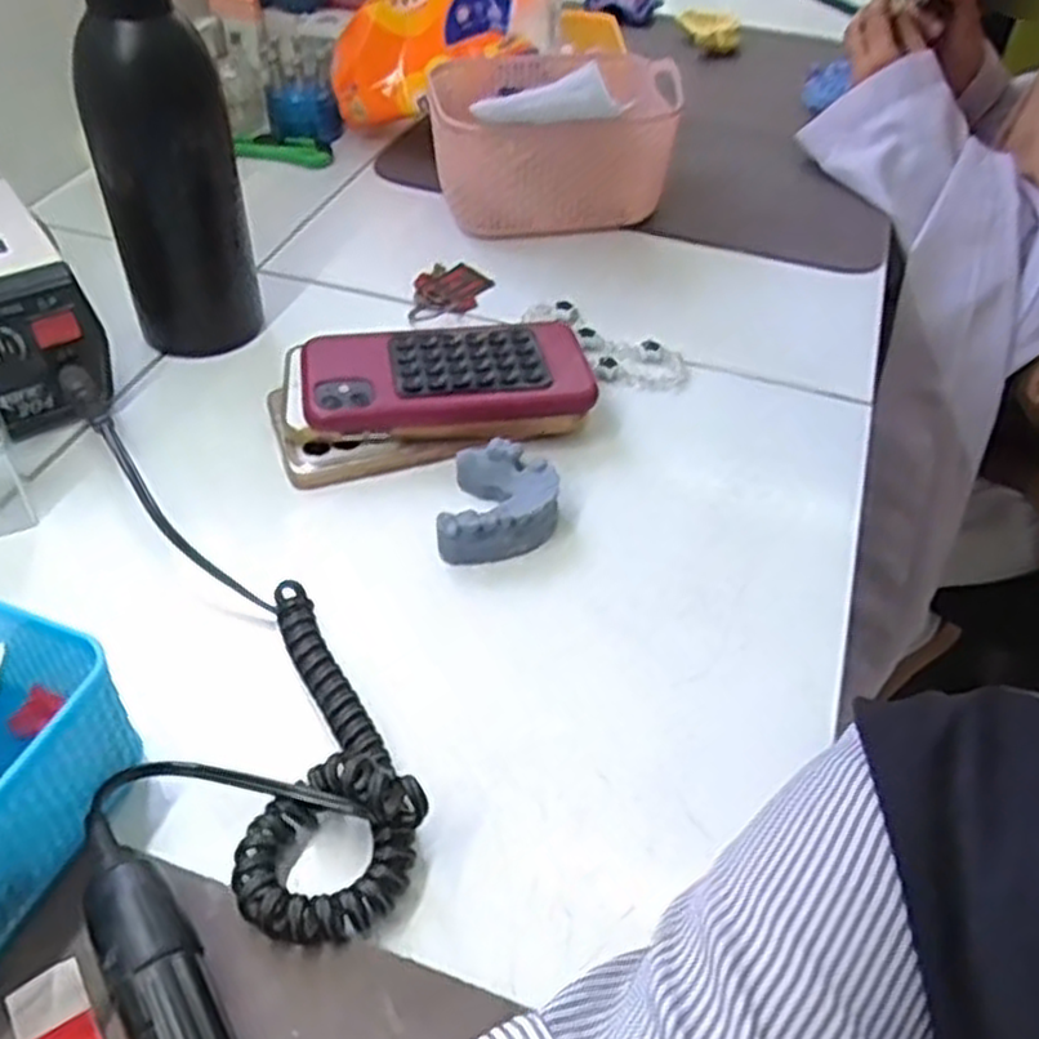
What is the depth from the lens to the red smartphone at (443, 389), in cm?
50.2
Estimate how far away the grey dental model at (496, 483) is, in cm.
45.4
